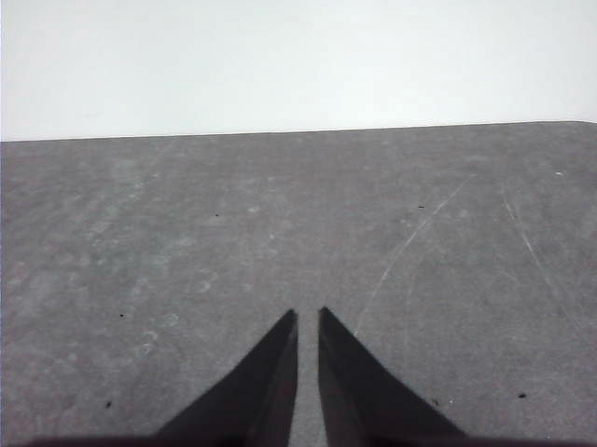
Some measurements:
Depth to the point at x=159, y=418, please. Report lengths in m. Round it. 0.25
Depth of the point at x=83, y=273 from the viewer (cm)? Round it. 37
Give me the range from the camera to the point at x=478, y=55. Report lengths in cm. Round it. 64
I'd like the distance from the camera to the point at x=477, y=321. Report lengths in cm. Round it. 31
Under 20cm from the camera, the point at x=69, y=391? No.
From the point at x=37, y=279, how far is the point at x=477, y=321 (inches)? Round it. 14
